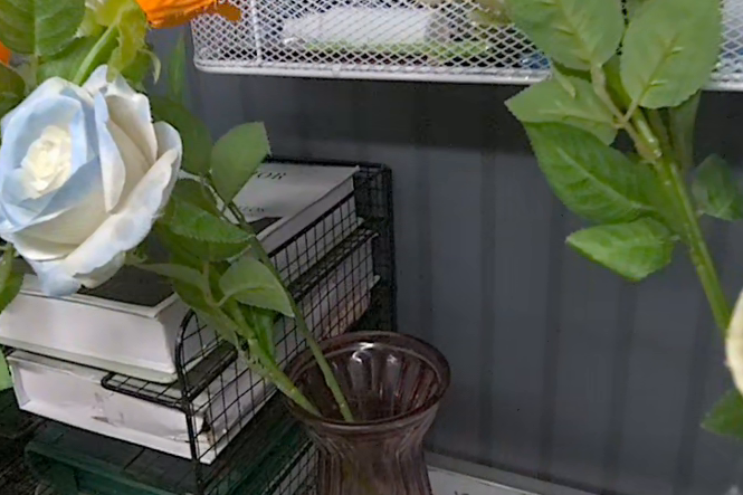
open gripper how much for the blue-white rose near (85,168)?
Around 7.3 cm across.
